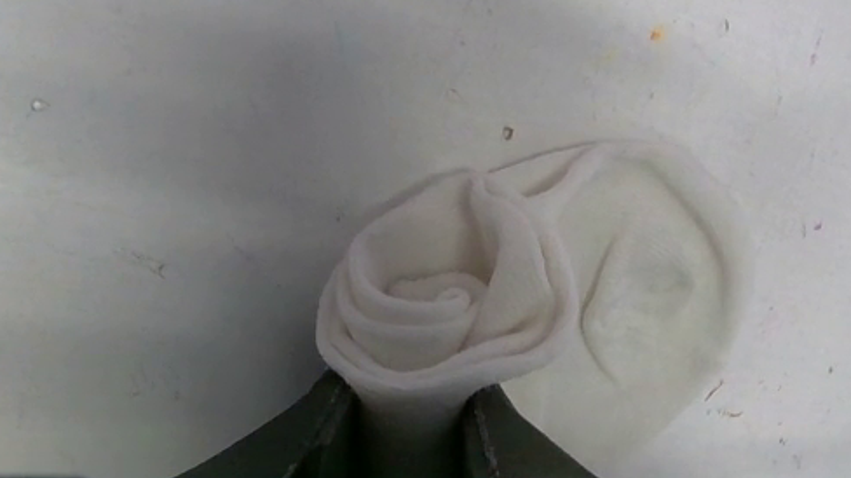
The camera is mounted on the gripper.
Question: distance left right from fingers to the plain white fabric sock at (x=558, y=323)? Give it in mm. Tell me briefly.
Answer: Estimate: 28 millimeters right.

